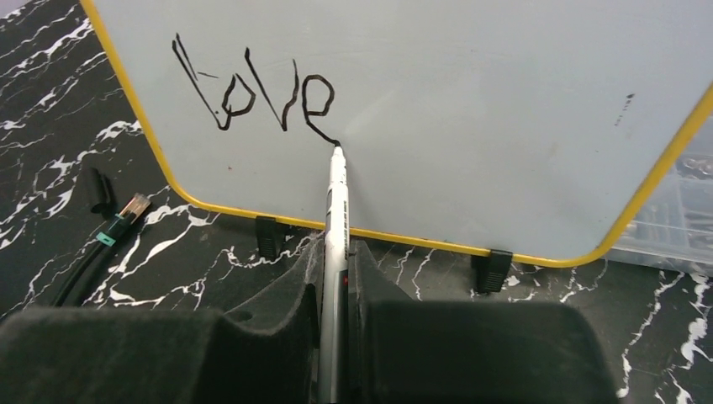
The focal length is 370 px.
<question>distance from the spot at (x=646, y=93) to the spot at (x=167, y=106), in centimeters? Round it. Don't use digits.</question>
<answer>twenty-three centimetres</answer>
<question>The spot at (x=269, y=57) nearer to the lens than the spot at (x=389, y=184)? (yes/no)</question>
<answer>yes</answer>
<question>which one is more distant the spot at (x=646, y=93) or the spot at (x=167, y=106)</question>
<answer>the spot at (x=167, y=106)</answer>
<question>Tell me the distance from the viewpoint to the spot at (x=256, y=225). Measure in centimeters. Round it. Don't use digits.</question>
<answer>twenty-five centimetres</answer>
